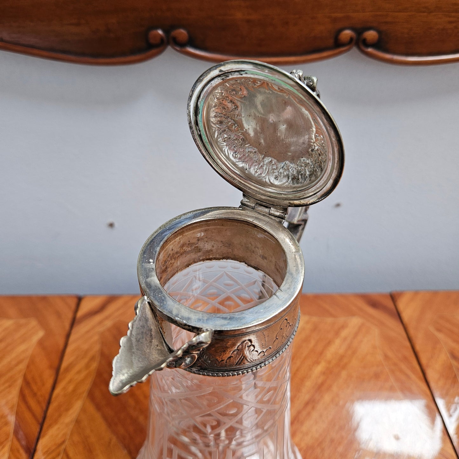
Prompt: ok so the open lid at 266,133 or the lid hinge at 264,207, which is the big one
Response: The open lid is the bigger object.

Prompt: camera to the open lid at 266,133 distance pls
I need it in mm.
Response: It's about 338 mm away.

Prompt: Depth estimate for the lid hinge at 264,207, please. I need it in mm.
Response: About 348 mm.

